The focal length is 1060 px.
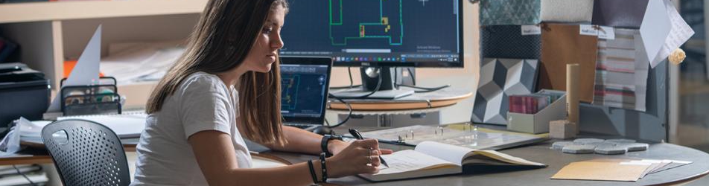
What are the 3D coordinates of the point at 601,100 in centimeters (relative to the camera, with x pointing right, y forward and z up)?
(55, 238, -2)

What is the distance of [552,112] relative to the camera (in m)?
2.34

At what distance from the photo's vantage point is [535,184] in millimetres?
1818

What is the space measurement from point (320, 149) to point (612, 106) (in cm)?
67

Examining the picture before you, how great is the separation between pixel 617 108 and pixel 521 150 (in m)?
0.30

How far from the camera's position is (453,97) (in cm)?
294

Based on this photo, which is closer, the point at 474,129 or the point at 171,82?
the point at 171,82

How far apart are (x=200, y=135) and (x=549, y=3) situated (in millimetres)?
1042

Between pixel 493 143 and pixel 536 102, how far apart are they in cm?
20

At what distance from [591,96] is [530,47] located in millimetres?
215

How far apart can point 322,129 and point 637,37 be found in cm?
72

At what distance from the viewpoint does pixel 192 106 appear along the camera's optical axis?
1815 mm

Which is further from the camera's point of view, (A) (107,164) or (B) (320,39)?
(B) (320,39)

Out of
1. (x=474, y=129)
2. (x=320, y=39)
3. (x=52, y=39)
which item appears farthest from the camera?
(x=52, y=39)

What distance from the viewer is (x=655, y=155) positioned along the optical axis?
2.06 metres

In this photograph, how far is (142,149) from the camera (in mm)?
1921

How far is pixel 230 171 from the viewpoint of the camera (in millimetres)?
1780

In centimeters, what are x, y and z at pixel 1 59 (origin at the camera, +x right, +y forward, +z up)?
(-125, 372, 12)

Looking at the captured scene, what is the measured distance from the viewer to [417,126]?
2.48 m

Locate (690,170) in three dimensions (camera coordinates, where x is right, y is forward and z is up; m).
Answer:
(0.60, 1.91, -0.14)

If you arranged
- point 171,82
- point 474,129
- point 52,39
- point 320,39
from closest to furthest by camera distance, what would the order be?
point 171,82 < point 474,129 < point 320,39 < point 52,39

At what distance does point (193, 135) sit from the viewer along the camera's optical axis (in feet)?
5.90

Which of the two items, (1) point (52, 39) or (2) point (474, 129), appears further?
(1) point (52, 39)
